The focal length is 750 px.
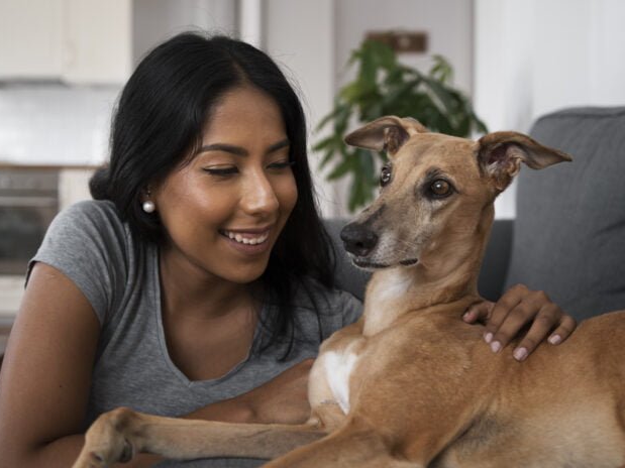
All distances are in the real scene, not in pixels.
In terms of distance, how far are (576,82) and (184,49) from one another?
1.93 m

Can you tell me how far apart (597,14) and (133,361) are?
2.19m

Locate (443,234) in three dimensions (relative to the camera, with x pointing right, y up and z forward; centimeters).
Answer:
(27, 0, 153)

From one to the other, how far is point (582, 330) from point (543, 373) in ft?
0.37

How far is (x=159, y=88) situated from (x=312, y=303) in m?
0.63

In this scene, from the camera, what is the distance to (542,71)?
3.27 m

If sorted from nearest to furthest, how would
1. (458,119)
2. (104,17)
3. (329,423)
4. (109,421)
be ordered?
(109,421), (329,423), (458,119), (104,17)

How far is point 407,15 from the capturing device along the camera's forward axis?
6.64 meters

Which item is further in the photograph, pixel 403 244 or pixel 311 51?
pixel 311 51

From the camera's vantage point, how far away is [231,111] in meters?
1.49

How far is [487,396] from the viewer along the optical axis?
50.0 inches

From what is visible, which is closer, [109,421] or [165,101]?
[109,421]

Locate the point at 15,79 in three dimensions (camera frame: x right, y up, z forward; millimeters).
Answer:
(-2286, 1194, 5801)

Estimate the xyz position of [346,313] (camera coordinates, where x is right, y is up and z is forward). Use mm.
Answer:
(85, -196, 1860)

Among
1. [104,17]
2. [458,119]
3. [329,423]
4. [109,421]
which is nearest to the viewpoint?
[109,421]

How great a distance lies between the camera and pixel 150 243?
1.65 metres

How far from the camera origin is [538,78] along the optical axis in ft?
10.9

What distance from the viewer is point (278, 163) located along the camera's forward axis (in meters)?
1.56

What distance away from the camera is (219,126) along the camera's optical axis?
1.47 metres

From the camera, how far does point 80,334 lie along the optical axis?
1379 millimetres

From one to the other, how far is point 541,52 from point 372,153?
1.08 m

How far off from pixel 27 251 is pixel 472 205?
4.47 metres

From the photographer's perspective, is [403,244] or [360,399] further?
[403,244]
